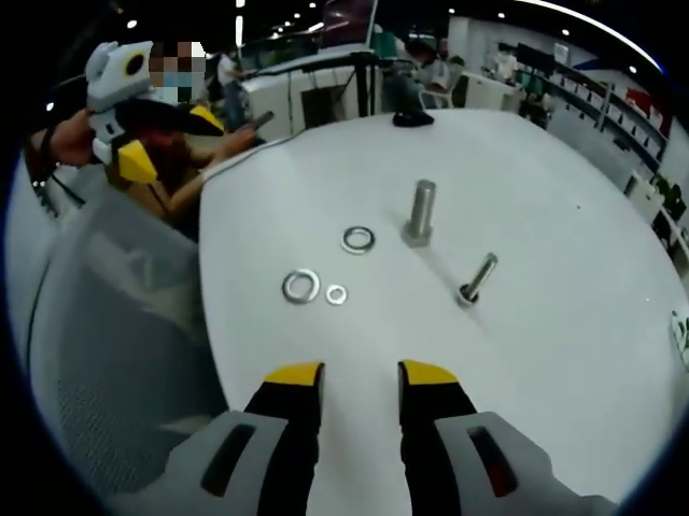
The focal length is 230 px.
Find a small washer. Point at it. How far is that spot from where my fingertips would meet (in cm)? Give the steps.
Where the fingertips would meet: at (359, 367), depth: about 12.5 cm
Small washer: at (355, 249), depth: about 22.7 cm
Ahead = object depth - fingertip depth = 22.7 - 12.5 = 10.2 cm
Right of the fingertips: about -0.1 cm
Down from the fingertips: about -7.4 cm
Straight-line distance = sqrt(ahead^2 + right^2 + down^2) = sqrt(10.2^2 + (-0.1)^2 + (-7.4)^2) = 12.6 cm
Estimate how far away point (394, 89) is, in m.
1.559
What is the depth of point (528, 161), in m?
0.359
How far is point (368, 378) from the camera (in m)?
0.154
